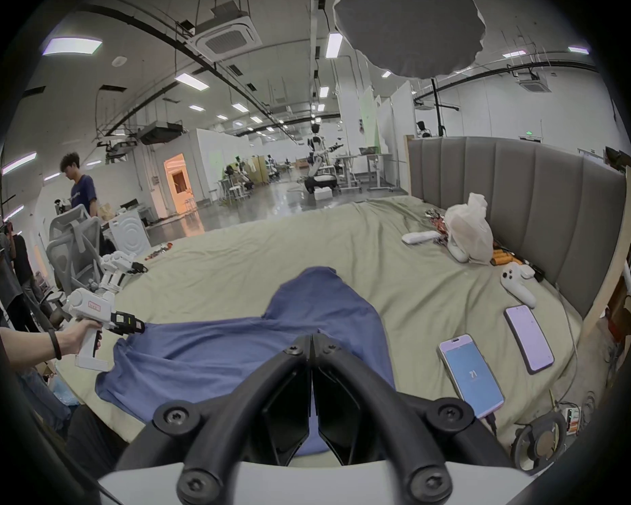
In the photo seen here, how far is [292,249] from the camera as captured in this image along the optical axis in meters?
0.681

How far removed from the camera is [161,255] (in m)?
0.911

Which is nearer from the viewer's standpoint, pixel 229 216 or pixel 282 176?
pixel 229 216

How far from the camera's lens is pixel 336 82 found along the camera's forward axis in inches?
173.15

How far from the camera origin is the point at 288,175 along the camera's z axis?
259.70 inches

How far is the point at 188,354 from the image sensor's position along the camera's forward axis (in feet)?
1.024

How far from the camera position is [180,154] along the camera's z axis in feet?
17.794

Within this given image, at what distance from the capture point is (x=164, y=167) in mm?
5442

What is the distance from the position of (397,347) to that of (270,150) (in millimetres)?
7688

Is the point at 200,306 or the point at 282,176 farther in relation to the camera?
the point at 282,176

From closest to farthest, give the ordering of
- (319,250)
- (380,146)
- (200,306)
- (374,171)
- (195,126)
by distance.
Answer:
(200,306) → (319,250) → (380,146) → (374,171) → (195,126)

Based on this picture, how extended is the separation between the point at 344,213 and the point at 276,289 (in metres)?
0.606

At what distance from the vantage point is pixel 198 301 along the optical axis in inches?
18.89

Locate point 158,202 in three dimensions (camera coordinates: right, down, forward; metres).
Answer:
(-5.968, -1.881, 5.580)

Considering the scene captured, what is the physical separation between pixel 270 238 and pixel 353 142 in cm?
542.9

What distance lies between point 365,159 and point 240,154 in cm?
475.3

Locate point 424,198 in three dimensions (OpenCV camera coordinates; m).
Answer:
(0.592, -0.292, 0.920)

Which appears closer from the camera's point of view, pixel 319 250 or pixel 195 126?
pixel 319 250

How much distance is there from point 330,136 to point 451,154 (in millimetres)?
6853

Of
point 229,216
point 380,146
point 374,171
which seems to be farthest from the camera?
point 374,171

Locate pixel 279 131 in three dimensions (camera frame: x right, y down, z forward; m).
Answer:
(-1.371, -4.595, 6.346)

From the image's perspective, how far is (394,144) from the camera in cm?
296.9

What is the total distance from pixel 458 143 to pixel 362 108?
4.174 meters
